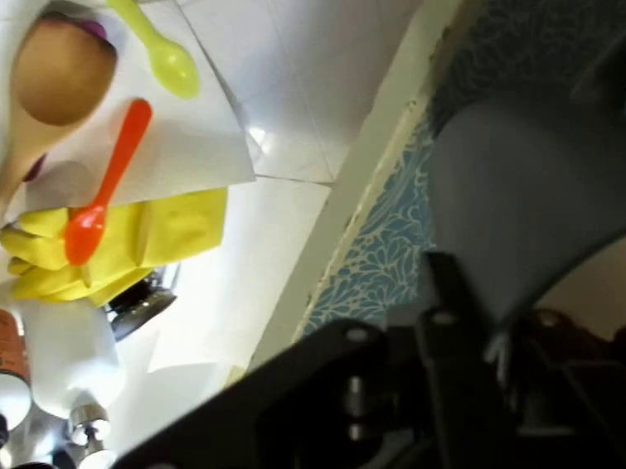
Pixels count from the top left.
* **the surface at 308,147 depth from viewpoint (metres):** 0.672
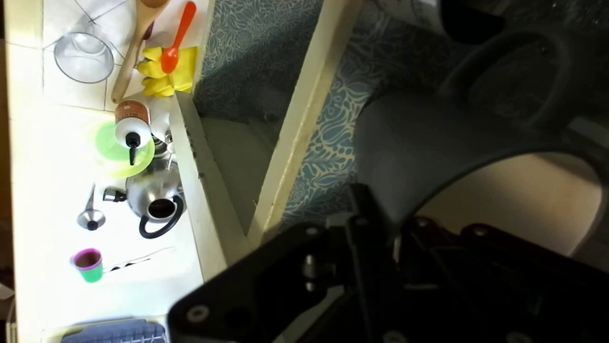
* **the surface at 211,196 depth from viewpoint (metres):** 0.289
